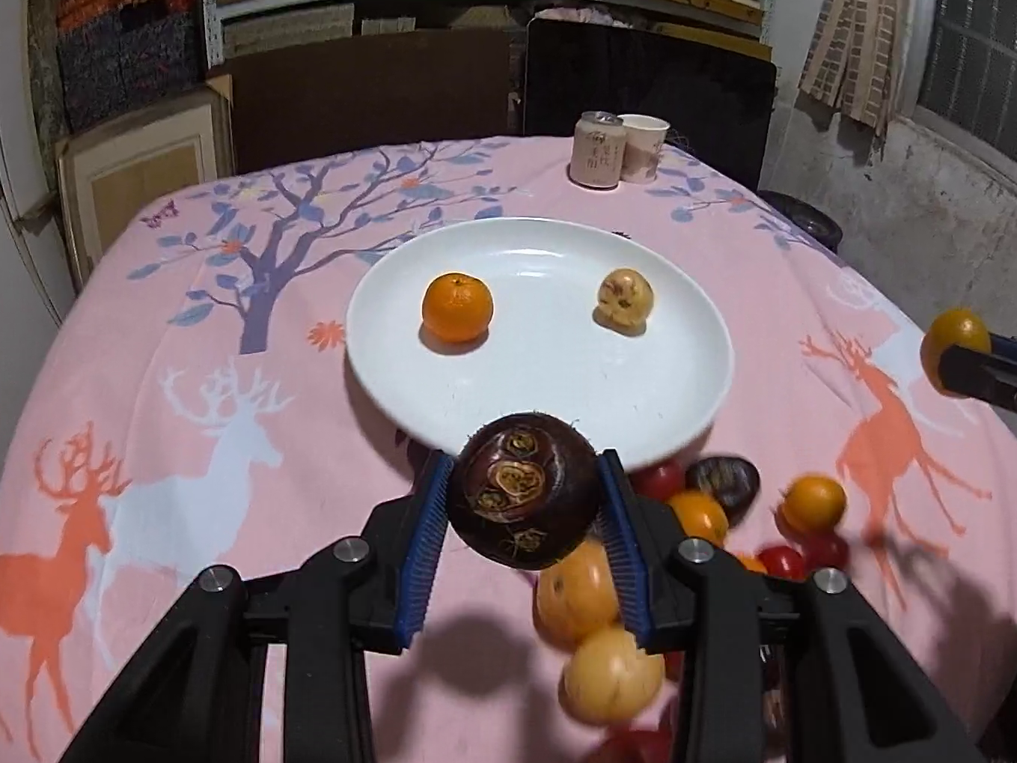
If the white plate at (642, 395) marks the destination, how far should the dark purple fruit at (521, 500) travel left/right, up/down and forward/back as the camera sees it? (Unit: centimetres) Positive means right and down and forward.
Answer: [+7.7, -0.6, +18.4]
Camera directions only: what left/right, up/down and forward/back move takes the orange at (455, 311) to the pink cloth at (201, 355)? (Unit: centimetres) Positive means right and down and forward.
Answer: [-20.0, +2.8, +0.1]
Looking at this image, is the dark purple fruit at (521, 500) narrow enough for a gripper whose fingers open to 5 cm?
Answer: yes
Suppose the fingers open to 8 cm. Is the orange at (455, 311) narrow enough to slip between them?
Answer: yes
